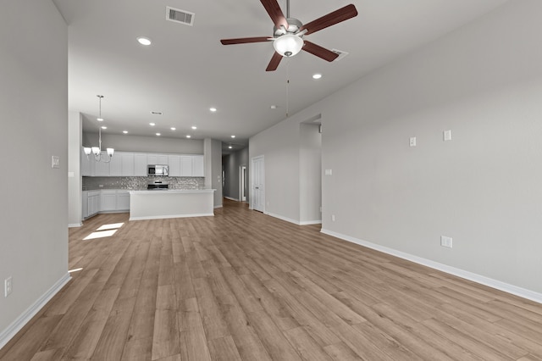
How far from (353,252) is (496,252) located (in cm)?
177

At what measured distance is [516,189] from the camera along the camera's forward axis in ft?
8.14

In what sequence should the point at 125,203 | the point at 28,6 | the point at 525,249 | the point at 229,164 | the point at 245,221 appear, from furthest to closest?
1. the point at 229,164
2. the point at 125,203
3. the point at 245,221
4. the point at 525,249
5. the point at 28,6

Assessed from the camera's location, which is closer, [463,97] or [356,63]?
[463,97]

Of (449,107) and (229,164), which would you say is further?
(229,164)

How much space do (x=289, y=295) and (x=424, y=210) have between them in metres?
2.28

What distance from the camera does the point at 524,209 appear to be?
2424 millimetres

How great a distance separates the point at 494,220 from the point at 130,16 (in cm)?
465

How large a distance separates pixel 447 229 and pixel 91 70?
19.3 feet

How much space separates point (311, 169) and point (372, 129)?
8.08 ft

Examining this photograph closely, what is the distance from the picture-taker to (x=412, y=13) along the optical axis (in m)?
2.68

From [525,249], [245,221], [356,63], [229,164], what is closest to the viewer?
[525,249]

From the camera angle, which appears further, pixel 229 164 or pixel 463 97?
pixel 229 164

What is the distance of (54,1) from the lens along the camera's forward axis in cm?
246

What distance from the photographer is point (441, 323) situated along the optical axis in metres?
1.94

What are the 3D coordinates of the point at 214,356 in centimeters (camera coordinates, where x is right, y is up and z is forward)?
(-37, -115, 156)

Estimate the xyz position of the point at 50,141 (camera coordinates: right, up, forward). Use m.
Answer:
(-2.22, 0.39, 2.40)

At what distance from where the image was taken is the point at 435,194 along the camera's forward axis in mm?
3193

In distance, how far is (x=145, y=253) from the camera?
12.7ft

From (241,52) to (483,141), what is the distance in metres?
3.23

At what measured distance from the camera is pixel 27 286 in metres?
2.00

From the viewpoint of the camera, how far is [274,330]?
1.85m

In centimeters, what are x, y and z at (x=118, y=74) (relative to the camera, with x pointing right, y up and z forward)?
(-266, 183, 416)
